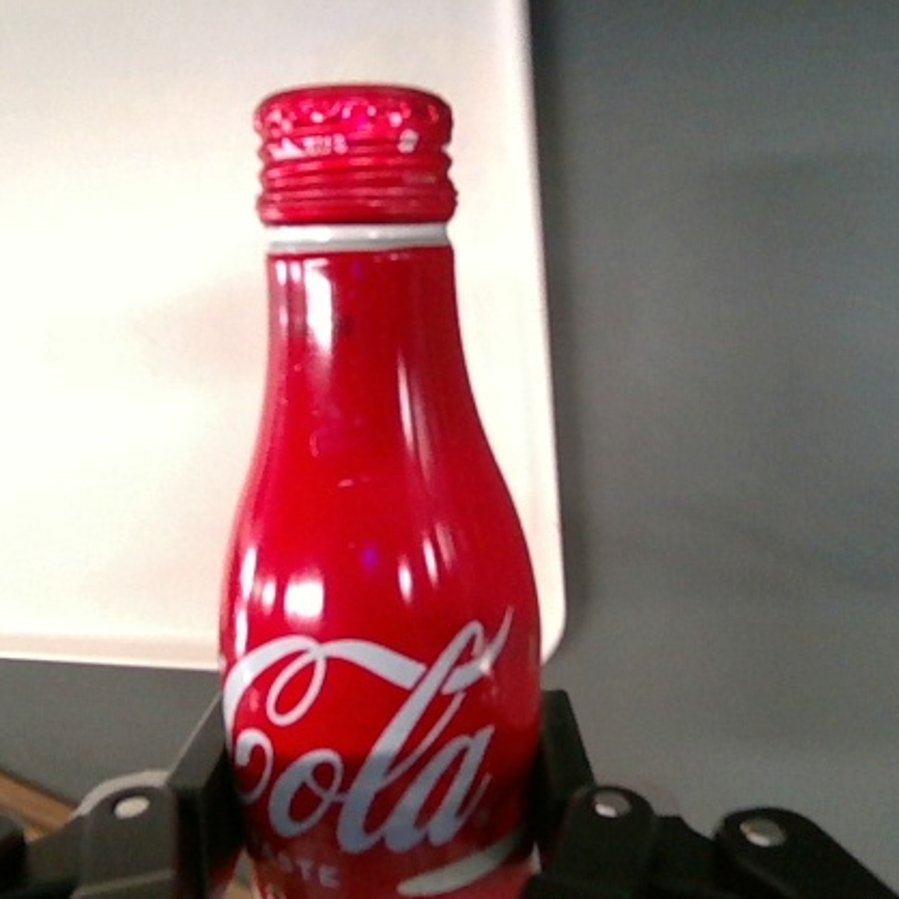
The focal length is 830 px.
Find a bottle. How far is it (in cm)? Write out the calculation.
Location: (379, 611)
Edge pixels: (235, 522), (519, 522)
Apparent span = 519 - 235 = 284 px
True span ≈ 4.1 cm
Depth = focal length * true span / apparent span = 830 * 4.1 / 284 = 12.0 cm
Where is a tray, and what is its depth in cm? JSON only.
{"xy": [3, 241], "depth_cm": 30.2}
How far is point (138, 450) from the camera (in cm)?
31.7
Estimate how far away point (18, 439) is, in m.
0.328
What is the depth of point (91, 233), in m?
0.293
